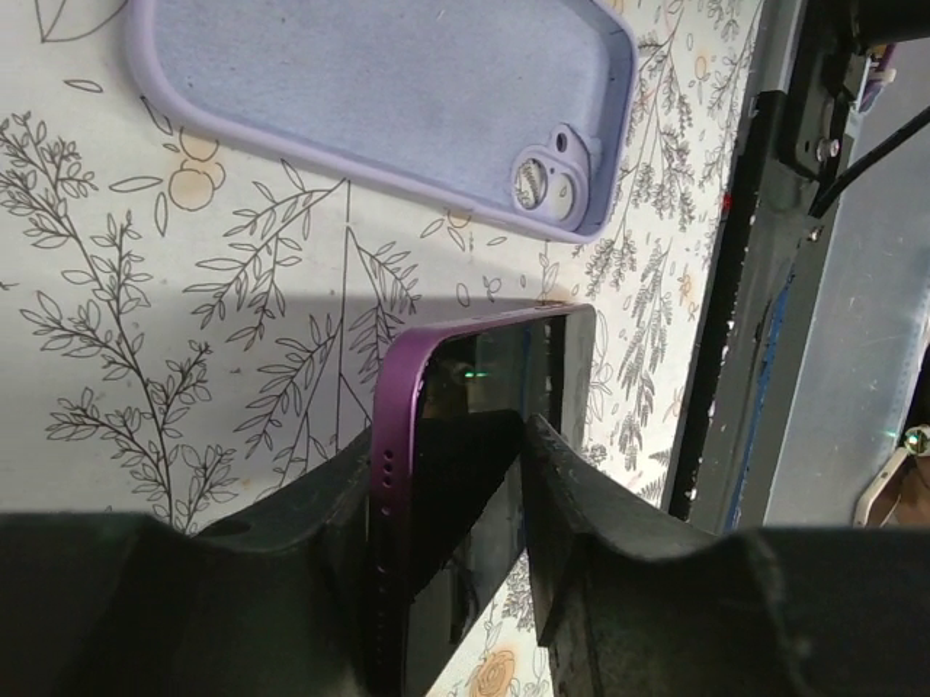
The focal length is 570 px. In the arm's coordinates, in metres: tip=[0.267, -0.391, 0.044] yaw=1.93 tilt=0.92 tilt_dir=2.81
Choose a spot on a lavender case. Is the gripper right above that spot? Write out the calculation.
Lavender case: pixel (480, 108)
Going straight down, the gripper lands at: (459, 427)
Error right in the picture ≈ 0.026 m
Error up in the picture ≈ 0.086 m
Picture right, in the arm's axes = (cos(yaw), sin(yaw)) = (cos(1.93), sin(1.93)) = (-0.352, 0.936)
Picture up, in the arm's axes = (-sin(yaw), cos(yaw)) = (-0.936, -0.352)
Move = error right · picture right + error up · picture up = 0.026 · (-0.352, 0.936) + 0.086 · (-0.936, -0.352) = (-0.090, -0.006) m
Goal = tip + move = (0.267, -0.391) + (-0.090, -0.006) = (0.177, -0.397) m
Length of the move = √((-0.090)² + (-0.006)²) = 0.090 m
Lined up (within 0.02 m)? 0.090 ≥ 0.02, so no
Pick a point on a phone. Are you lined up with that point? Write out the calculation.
Phone: pixel (459, 388)
Going straight down, the gripper lands at: (459, 427)
Error right in the picture ≈ -0.026 m
Error up in the picture ≈ 0.022 m
Picture right, in the arm's axes = (cos(yaw), sin(yaw)) = (cos(1.93), sin(1.93)) = (-0.352, 0.936)
Picture up, in the arm's axes = (-sin(yaw), cos(yaw)) = (-0.936, -0.352)
Move = error right · picture right + error up · picture up = -0.026 · (-0.352, 0.936) + 0.022 · (-0.936, -0.352) = (-0.011, -0.032) m
Goal = tip + move = (0.267, -0.391) + (-0.011, -0.032) = (0.256, -0.423) m
Length of the move = √((-0.011)² + (-0.032)²) = 0.034 m
Lined up (within 0.02 m)? 0.034 ≥ 0.02, so no
